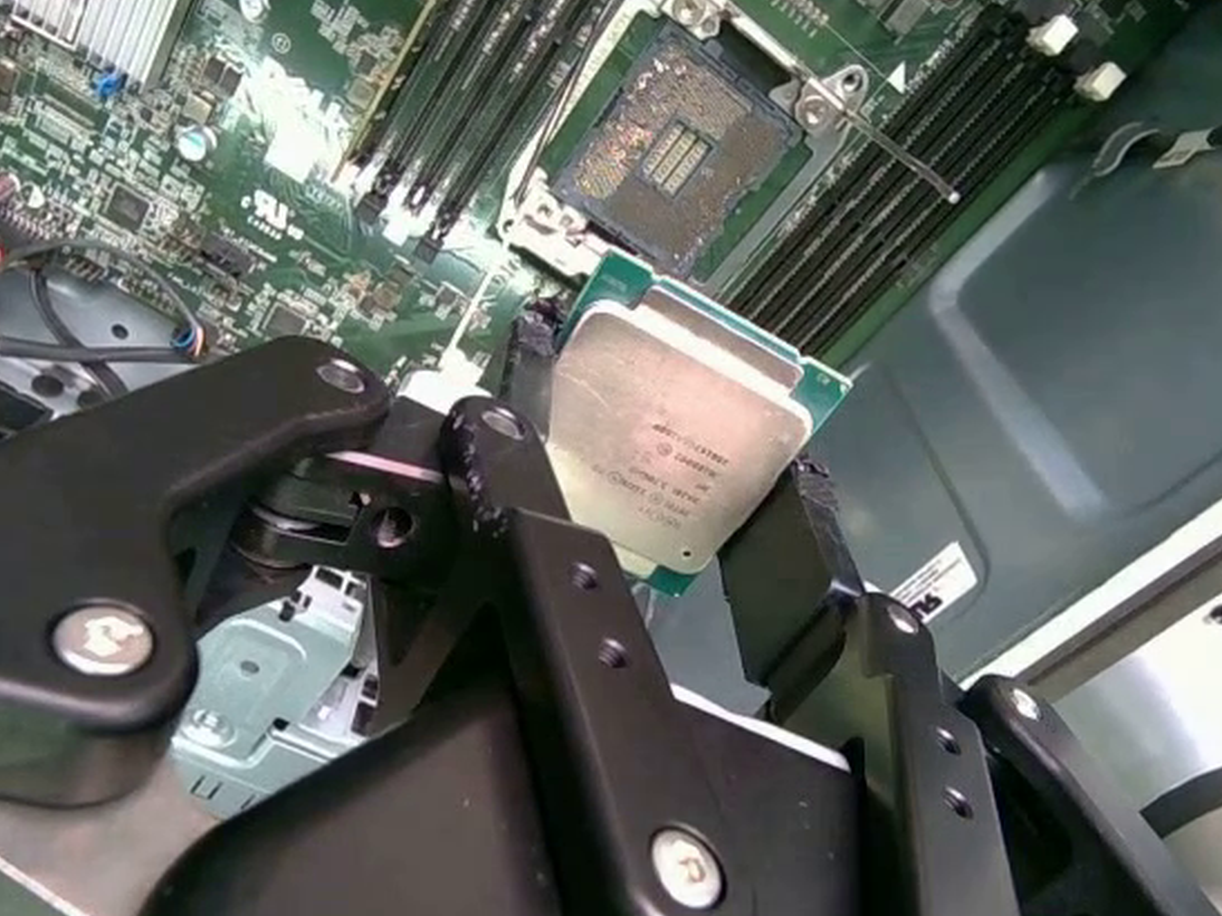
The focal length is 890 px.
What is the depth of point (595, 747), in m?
0.068
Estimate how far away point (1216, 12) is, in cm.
23.5
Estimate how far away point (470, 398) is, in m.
0.118
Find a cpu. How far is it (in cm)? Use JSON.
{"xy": [678, 432], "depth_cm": 14.7}
